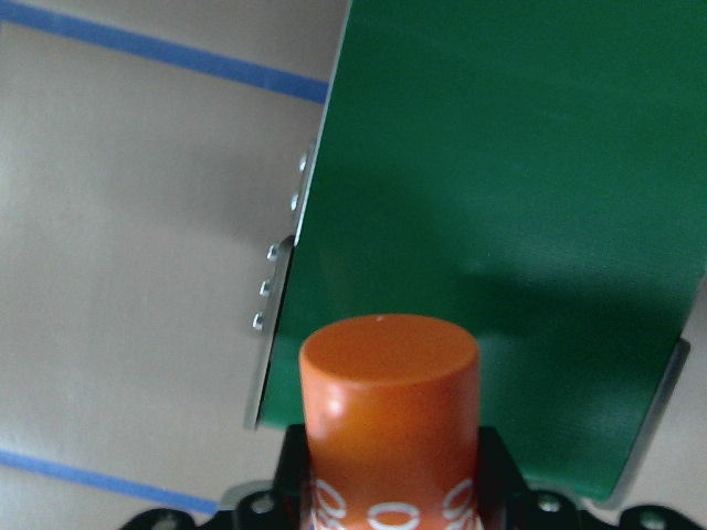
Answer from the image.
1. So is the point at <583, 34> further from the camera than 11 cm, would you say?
Yes.
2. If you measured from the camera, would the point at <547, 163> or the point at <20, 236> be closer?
Should be the point at <547, 163>.
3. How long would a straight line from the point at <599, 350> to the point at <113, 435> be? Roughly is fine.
About 26 cm, straight-line.
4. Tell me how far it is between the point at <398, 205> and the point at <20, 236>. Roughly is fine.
Around 21 cm.
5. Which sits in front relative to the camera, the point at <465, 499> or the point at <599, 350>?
Should be the point at <465, 499>.
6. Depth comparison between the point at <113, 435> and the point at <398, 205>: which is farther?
I'd go with the point at <113, 435>.
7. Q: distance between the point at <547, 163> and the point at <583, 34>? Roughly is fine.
They're about 4 cm apart.
